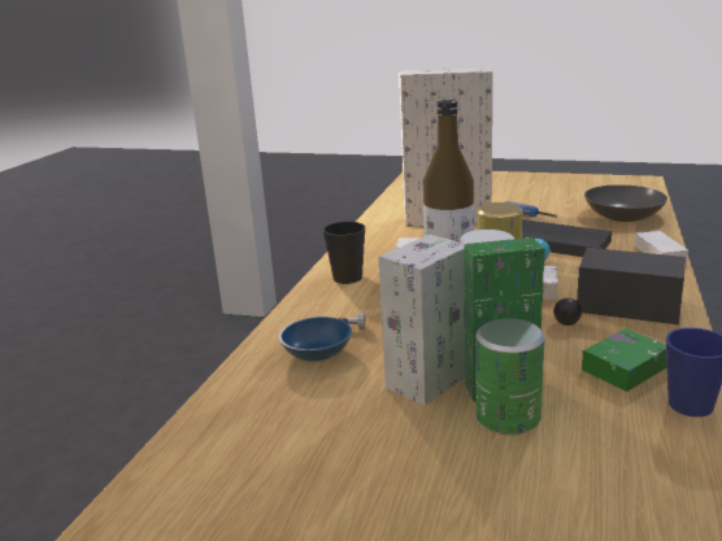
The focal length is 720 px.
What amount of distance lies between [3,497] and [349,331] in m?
1.697

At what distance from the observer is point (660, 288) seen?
97.1 cm

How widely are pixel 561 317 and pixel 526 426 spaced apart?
25.9 cm

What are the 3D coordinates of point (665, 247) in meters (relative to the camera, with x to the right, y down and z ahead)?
(0.522, -0.040, 1.185)

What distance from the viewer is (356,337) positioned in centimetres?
101.0

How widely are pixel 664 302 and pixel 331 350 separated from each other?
47.0 centimetres

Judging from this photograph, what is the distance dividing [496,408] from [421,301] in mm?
141

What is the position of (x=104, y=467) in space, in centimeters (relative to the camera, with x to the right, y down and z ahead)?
(-78.1, 60.5, 228.3)

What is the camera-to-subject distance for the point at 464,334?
0.866m

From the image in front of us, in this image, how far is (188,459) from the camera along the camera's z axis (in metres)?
0.782

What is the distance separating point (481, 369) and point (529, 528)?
7.00 inches

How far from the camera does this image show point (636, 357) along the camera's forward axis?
0.850 meters

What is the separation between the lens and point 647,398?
2.687 feet

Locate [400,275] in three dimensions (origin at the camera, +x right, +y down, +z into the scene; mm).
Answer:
(45, 6, 800)

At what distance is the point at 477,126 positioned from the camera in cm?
135.3

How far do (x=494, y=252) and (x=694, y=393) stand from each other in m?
0.272

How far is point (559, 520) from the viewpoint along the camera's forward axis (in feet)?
2.135

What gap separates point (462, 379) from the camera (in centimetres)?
88.9
